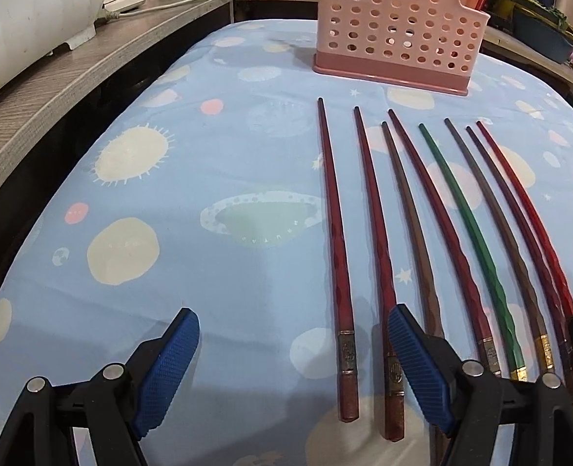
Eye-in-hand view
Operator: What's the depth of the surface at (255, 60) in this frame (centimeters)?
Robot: ~30.6 centimeters
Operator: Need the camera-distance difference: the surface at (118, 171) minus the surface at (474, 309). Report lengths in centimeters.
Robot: ~6.5 centimeters
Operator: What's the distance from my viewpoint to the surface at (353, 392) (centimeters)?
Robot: ~11.1 centimeters
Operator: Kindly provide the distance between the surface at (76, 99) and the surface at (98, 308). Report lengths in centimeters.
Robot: ~16.5 centimeters
